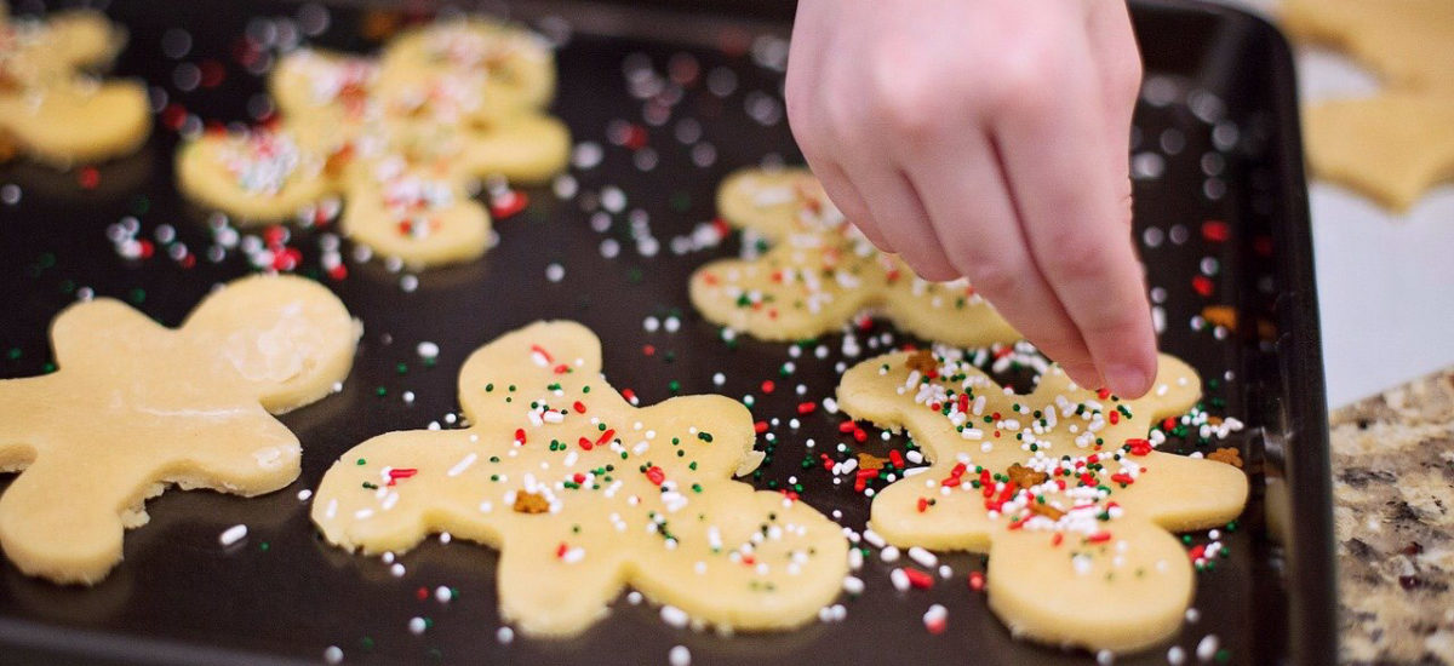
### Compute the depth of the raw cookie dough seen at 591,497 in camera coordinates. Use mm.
378 millimeters

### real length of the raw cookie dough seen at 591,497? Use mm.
88 millimeters

